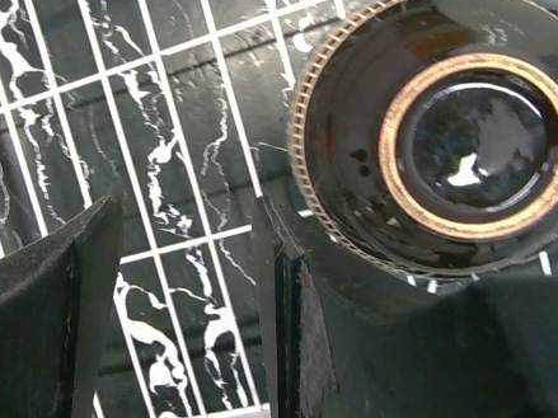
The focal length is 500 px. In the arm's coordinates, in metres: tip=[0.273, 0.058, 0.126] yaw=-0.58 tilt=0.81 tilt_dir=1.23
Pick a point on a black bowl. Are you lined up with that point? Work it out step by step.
Black bowl: at (451, 127)
Going straight down, the gripper lands at: (245, 158)
Gap right in the picture ≈ 0.078 m
Gap up in the picture ≈ 0.023 m
Picture right, in the arm's axes = (cos(yaw), sin(yaw)) = (cos(-0.58), sin(-0.58)) = (0.836, -0.548)
Picture up, in the arm's axes = (-sin(yaw), cos(yaw)) = (0.548, 0.836)
Move = gap right · picture right + gap up · picture up = 0.078 · (0.836, -0.548) + 0.023 · (0.548, 0.836) = (0.078, -0.024) m
Goal = tip + move = (0.273, 0.058) + (0.078, -0.024) = (0.351, 0.034) m
Distance to move = √(0.078² + (-0.024)²) = 0.082 m
Lined up (within 0.02 m)? 0.082 ≥ 0.02, so no
